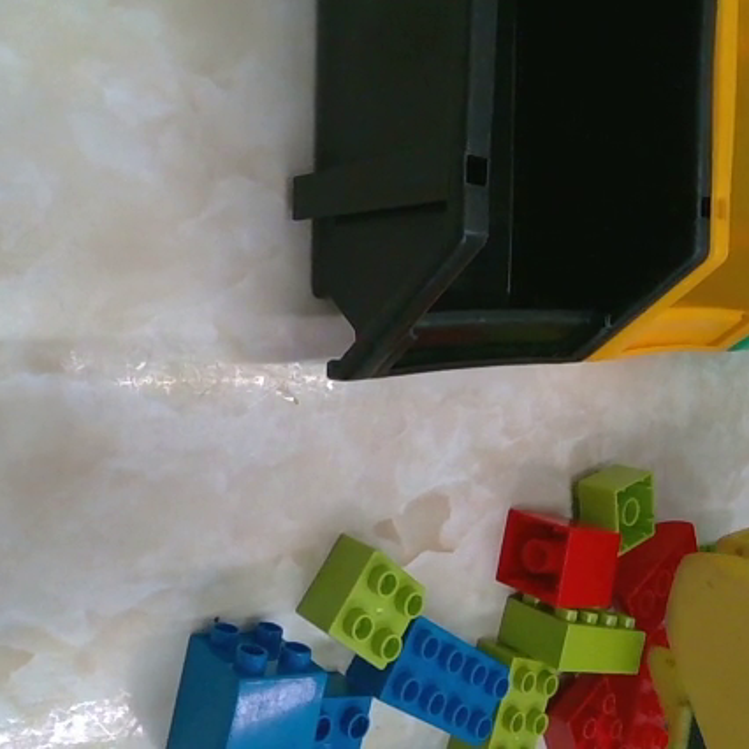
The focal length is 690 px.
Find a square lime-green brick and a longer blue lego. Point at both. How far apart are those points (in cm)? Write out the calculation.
Square lime-green brick: pixel (363, 600), depth ≈ 22.9 cm
Longer blue lego: pixel (250, 688), depth ≈ 19.1 cm
Difference in the image plane ≈ 3.5 cm
Depth difference = 22.9 - 19.1 = 3.8 cm
Distance = √(difference in the image plane² + depth difference²) = √(3.5² + 3.8²) = 5.2 cm
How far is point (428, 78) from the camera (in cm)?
18.2
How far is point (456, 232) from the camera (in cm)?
16.5
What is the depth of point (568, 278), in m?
0.267
